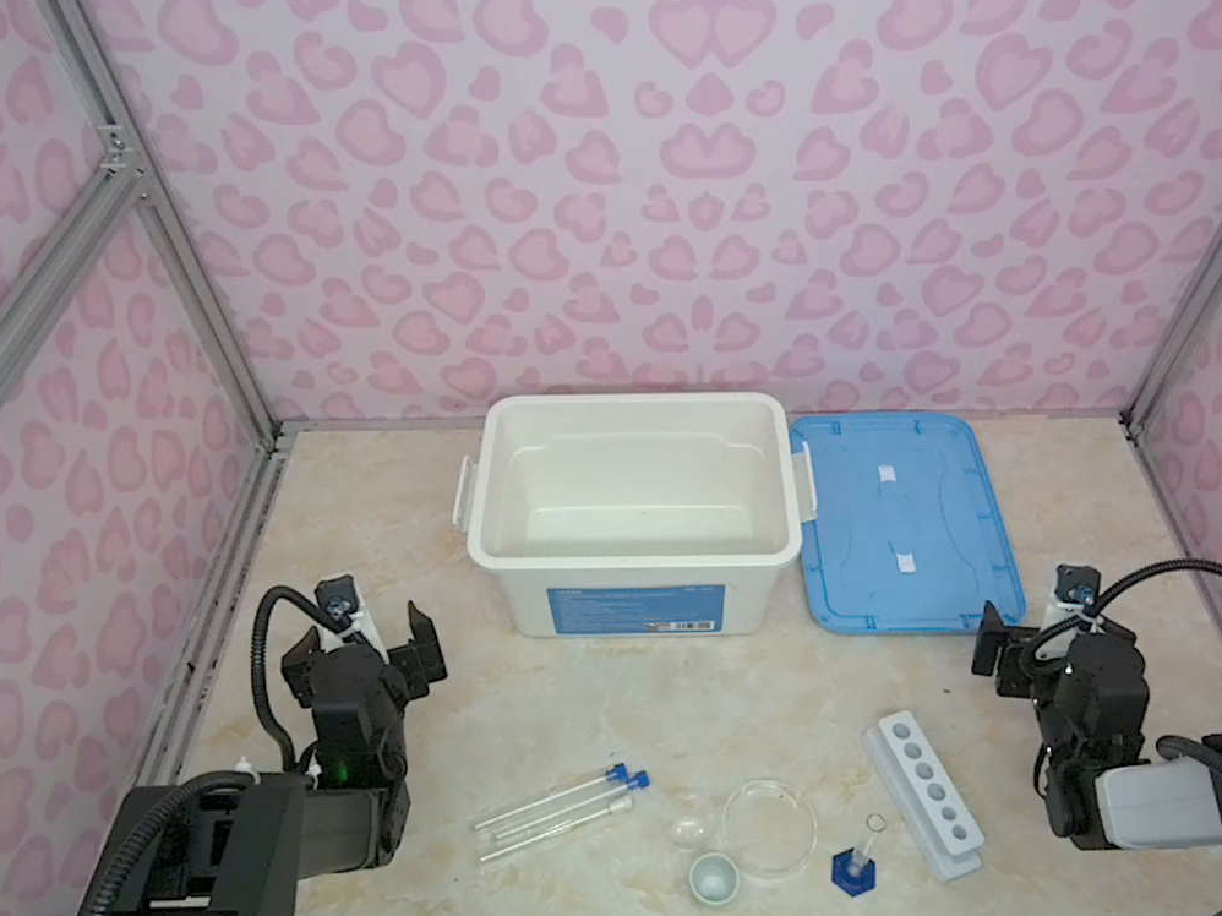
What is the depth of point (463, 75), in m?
0.92
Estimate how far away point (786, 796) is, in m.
0.90
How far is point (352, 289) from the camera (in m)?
1.10
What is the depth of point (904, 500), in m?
1.14
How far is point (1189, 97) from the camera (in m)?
0.94
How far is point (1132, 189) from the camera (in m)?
1.01
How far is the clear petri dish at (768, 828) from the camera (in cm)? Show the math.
True size ≈ 9.3 cm
Opposite edges: (768, 777), (768, 879)
Size in pixels = 879 - 777 = 102 px
Focal length ≈ 920 px
Distance = focal length * true size / size in pixels = 920 * 9.3 / 102 = 83.9 cm
